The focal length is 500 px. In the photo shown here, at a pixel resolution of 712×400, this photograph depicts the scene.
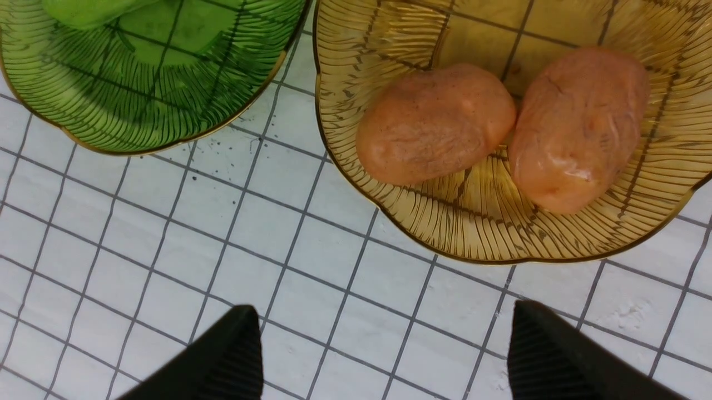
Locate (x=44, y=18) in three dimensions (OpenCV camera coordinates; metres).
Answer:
(-0.249, -0.148, 0.391)

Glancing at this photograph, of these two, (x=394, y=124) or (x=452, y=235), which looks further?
(x=452, y=235)

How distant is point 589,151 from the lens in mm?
262

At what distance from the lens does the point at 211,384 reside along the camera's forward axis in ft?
0.288

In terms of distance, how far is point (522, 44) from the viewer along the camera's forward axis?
33.1 cm

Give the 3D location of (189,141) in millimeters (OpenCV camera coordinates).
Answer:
(-120, -46, 342)

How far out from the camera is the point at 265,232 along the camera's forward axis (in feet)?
1.192

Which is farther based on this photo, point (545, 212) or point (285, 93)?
point (285, 93)

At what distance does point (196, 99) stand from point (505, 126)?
0.224 meters

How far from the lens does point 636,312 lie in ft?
1.028

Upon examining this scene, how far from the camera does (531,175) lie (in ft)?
0.916

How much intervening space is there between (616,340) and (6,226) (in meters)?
0.461

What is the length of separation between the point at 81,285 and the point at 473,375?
0.301 meters

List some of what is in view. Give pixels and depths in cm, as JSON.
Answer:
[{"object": "green plate", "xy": [138, 100], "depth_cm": 38.4}, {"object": "amber plate", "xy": [501, 227], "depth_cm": 31.9}]

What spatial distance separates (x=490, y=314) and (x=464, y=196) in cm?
7.9

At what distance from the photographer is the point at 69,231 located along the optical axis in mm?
396

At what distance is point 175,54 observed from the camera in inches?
15.02

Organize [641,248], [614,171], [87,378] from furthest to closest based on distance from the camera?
[87,378], [641,248], [614,171]
